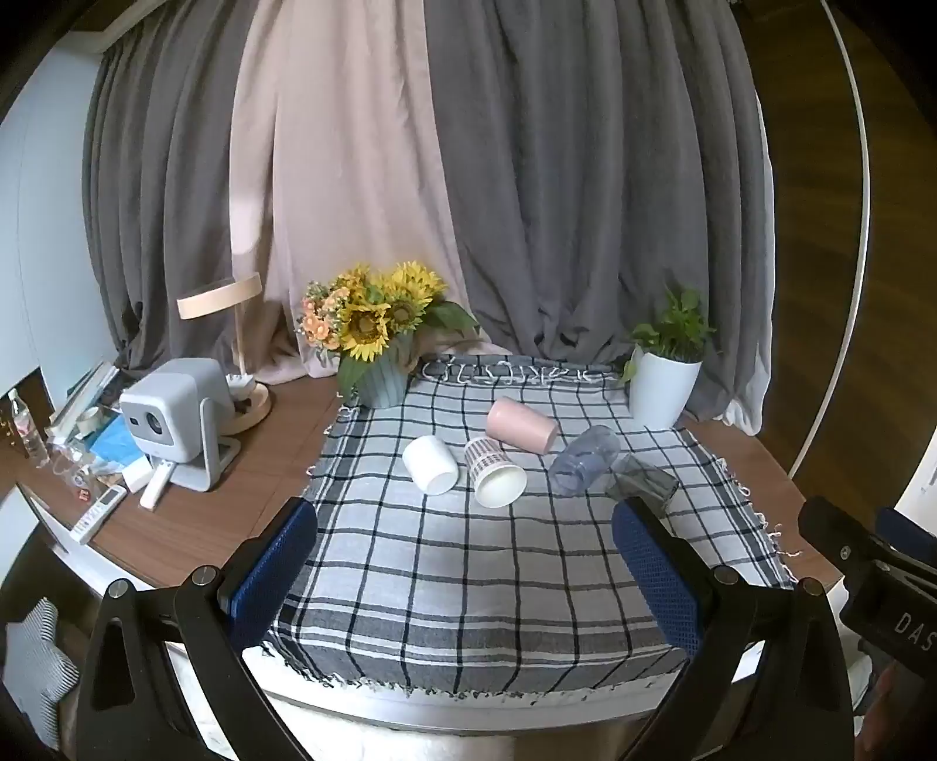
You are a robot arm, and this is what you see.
(1) Sweeping across the picture rightward, which of the white cup near column 427, row 458 or the potted plant near column 662, row 371 gets touched last?
Solution: the potted plant
(2) If the arm slides the white cup near column 427, row 458 to the right in the image, does that move it away from or toward the potted plant near column 662, row 371?
Solution: toward
